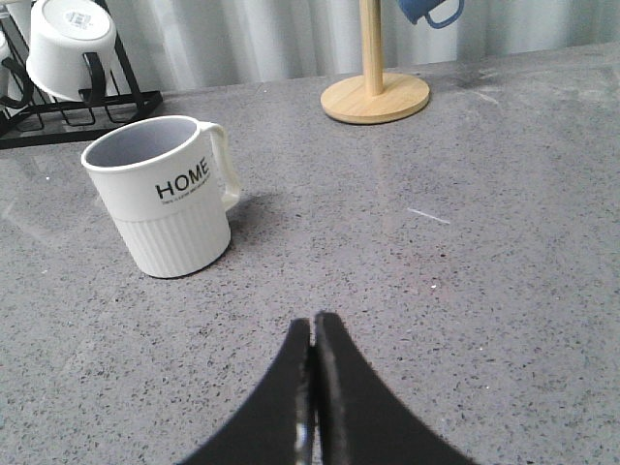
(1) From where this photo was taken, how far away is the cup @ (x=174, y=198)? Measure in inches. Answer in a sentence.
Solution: Its depth is about 12.6 in.
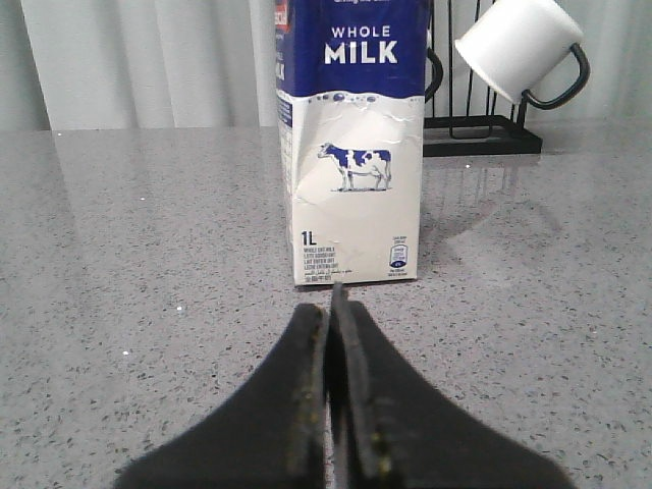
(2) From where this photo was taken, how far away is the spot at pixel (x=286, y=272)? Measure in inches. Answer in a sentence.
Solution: Its depth is about 12.5 in.
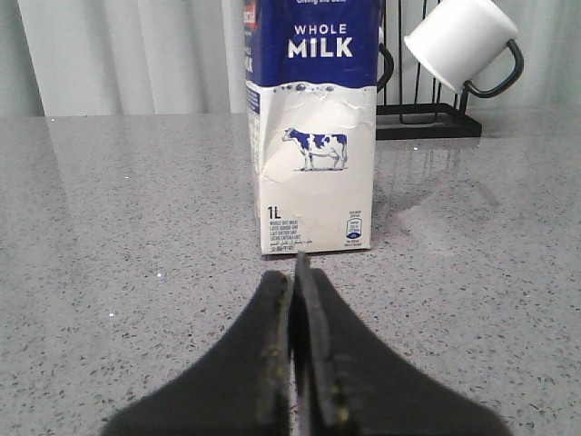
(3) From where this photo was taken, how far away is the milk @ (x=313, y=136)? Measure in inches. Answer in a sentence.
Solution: Its depth is about 10.4 in.
